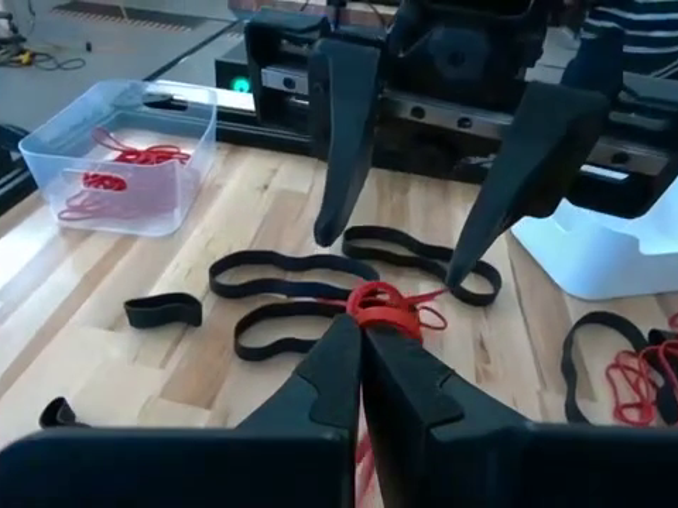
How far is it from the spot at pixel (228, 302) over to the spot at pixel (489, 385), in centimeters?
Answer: around 21.2 cm
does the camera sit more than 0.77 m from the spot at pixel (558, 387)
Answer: nope
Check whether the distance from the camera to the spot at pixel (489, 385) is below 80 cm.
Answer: yep
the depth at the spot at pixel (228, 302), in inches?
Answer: around 14.7 in
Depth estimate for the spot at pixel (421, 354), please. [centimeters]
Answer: around 8.2 cm
